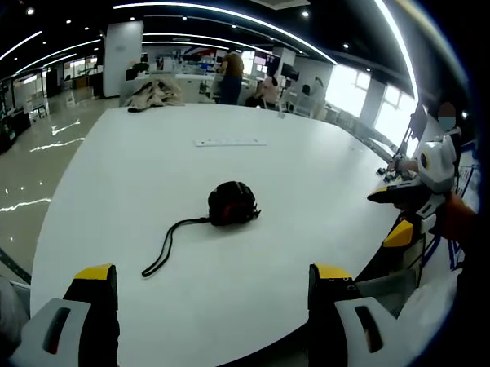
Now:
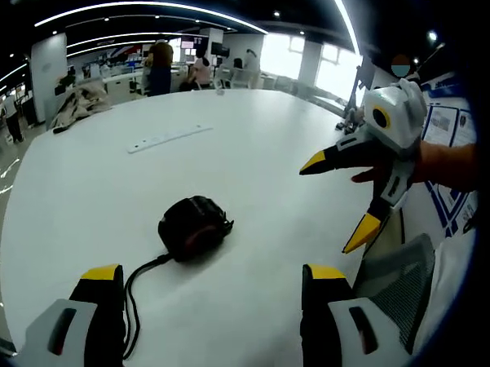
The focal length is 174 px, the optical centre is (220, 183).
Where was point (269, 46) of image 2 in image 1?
[336, 77]
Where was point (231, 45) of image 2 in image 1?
[301, 69]
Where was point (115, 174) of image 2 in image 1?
[182, 157]
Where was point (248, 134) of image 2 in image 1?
[294, 157]
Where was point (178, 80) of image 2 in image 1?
[246, 93]
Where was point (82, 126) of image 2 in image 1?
[155, 113]
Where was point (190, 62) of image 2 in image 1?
[260, 78]
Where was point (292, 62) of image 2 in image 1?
[356, 98]
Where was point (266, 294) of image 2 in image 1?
[266, 268]
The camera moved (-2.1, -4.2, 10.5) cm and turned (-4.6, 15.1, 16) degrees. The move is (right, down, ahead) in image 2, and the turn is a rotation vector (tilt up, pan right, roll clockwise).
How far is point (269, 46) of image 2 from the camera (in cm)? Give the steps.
Match in image 1: (336, 77)
Lens distortion: too large to triangulate
Depth by eye ≈ 424.8 cm
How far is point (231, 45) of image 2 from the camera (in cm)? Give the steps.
Match in image 1: (301, 69)
Lens distortion: too large to triangulate
Depth by eye ≈ 518.3 cm
